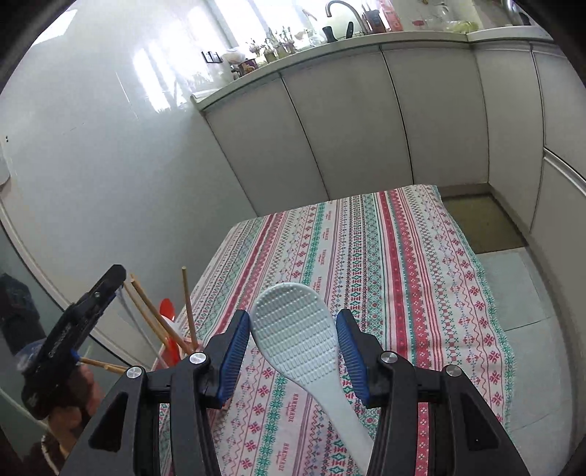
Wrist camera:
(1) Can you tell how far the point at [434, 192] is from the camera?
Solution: 465 mm
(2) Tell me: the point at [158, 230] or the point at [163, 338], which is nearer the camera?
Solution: the point at [163, 338]
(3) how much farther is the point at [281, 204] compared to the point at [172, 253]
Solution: 438 mm
